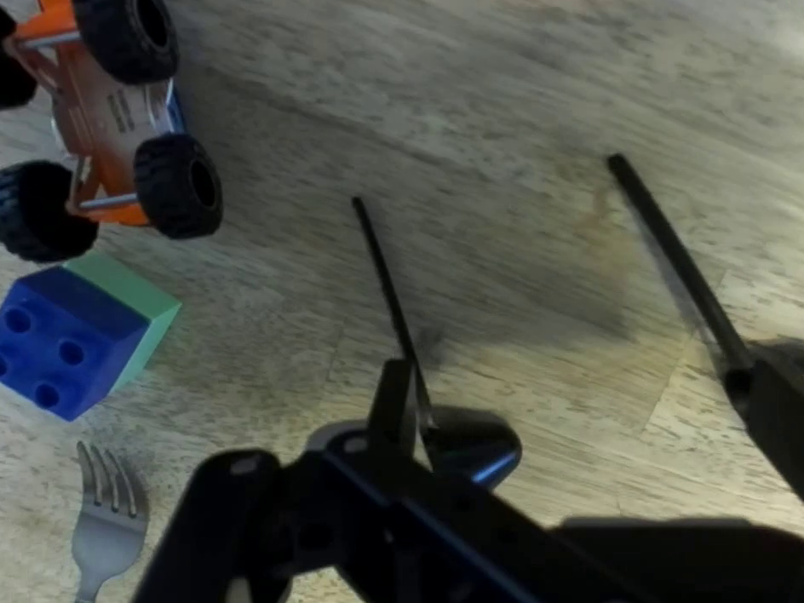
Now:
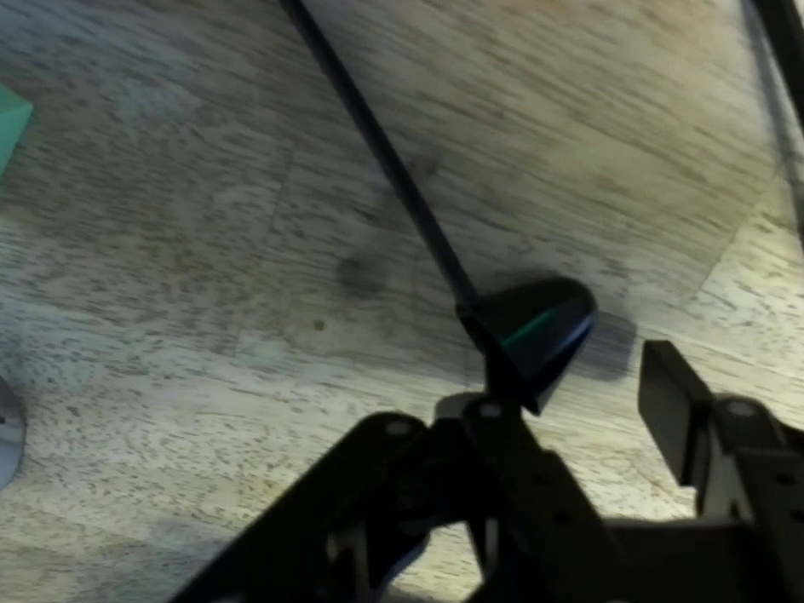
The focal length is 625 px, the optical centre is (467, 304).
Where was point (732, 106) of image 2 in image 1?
[649, 291]
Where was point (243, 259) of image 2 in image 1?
[307, 400]
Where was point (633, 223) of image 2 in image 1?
[587, 373]
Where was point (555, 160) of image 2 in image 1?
[524, 330]
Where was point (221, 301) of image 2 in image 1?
[290, 430]
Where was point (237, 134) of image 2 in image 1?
[307, 317]
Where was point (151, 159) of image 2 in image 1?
[251, 334]
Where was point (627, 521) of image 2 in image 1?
on the gripper
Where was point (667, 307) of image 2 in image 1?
[623, 436]
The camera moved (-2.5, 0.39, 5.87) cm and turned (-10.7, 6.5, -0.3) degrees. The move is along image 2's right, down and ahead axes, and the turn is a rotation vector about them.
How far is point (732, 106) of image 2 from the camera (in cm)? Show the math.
Same point in image 1: (649, 291)
Lens distortion: small
With the camera's turn undone = (649, 291) rotated by (10.7, -6.5, 0.3) degrees = (577, 175)
Parallax in x = 577 - 732 = -155 px
Pixels from centre = 577 - 467 = 110 px
Depth = (focal length * move right - pixels from centre * move ahead) / parallax = (625 * (-2.5) - 110 * 5.87) / (-155) = (-1562.5 - 645.7) / (-155) = -2208.2 / (-155) = 14.2 cm
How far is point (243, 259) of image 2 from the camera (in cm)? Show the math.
Same point in image 1: (307, 400)
Lens distortion: small
With the camera's turn undone = (307, 400) rotated by (10.7, -6.5, 0.3) degrees = (231, 283)
Parallax in y = 283 - 259 = 24 px
Pixels from centre = 283 - 304 = -21 px
Depth = (focal length * move down - pixels from centre * move ahead) / parallax = (625 * 0.39 - (-21) * 5.87) / 24 = (243.75 - (-123.27)) / 24 = 367.02 / 24 = 15.3 cm
